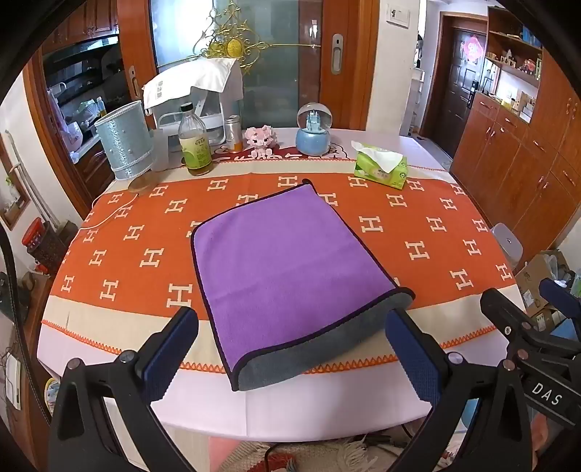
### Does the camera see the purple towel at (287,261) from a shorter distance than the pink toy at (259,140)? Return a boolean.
True

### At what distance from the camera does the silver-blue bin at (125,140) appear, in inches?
14.8

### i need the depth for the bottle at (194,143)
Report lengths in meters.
0.473

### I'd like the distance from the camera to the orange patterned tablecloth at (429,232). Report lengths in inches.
16.5

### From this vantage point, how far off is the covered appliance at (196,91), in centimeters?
50.4

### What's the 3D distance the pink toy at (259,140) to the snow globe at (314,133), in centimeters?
15.5

